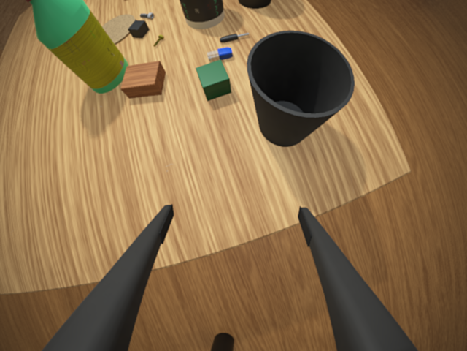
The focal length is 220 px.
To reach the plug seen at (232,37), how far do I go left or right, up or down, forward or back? 0.7 centimetres left, 13.5 centimetres up and 21.4 centimetres forward
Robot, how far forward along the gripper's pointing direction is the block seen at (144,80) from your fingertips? About 15.4 centimetres
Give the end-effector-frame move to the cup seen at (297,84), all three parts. 6.5 centimetres right, 7.4 centimetres up and 12.4 centimetres forward
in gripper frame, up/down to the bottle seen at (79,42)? 14.0 centimetres up
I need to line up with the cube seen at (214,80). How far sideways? 2.6 centimetres left
